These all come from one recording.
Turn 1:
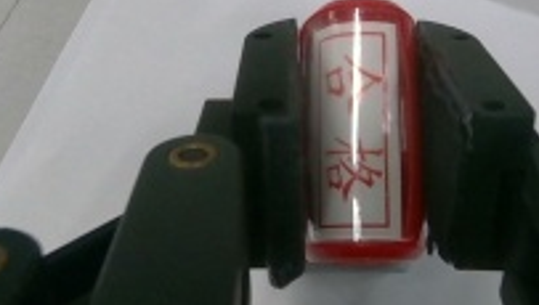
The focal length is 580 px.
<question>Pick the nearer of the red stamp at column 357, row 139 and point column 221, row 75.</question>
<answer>red stamp at column 357, row 139</answer>
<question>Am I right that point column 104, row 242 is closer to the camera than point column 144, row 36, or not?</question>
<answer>yes</answer>
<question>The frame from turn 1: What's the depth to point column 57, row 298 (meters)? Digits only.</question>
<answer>0.073</answer>
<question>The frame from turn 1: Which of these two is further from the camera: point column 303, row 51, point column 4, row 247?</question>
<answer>point column 303, row 51</answer>
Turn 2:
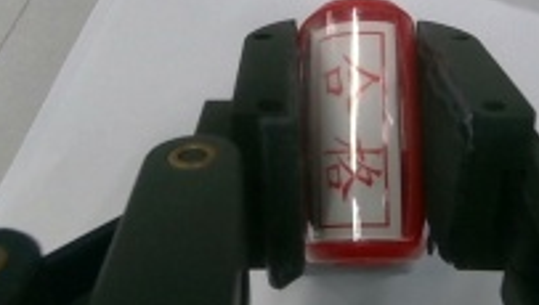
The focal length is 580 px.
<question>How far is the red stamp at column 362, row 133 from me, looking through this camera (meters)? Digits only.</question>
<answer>0.101</answer>
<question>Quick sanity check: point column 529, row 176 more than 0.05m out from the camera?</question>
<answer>yes</answer>
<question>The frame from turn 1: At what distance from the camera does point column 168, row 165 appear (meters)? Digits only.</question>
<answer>0.079</answer>
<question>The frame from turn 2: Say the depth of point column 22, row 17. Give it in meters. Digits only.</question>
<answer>0.151</answer>
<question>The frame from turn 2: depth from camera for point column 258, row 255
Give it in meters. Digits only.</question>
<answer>0.092</answer>
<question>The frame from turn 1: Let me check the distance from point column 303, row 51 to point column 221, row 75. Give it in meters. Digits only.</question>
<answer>0.034</answer>
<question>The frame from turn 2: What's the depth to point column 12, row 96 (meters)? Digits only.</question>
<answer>0.147</answer>
